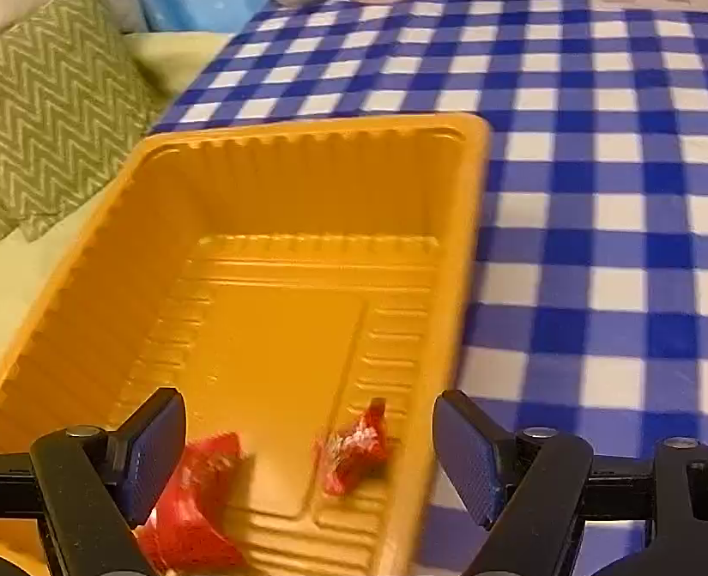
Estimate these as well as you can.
(1) Which is farther away in this picture, the spot at pixel 564,494 or the spot at pixel 583,387?
Solution: the spot at pixel 583,387
(2) Depth reading at the spot at pixel 253,549 in m? No need to be exact.
Solution: 0.26 meters
(3) please estimate depth for the spot at pixel 51,85
I need it in m. No need to be exact.
Solution: 1.04 meters
(4) How far away from the viewer does the blue-and-white check cloth at 696,257 sit in m? No need to be exact.
Solution: 0.31 meters
(5) The spot at pixel 631,97 — depth in m? No need to be exact.
Solution: 0.40 meters
(6) From the camera, how far is the spot at pixel 372,427 in m? No need to be exact.
Solution: 0.26 meters
(7) Estimate depth: the spot at pixel 692,280. I need it in m. No need to be exact.
Solution: 0.30 meters
(8) What is the true 3D distance from the blue-and-white check cloth at 696,257 to the spot at pixel 564,494 in m? No need to be exact.
Solution: 0.28 meters
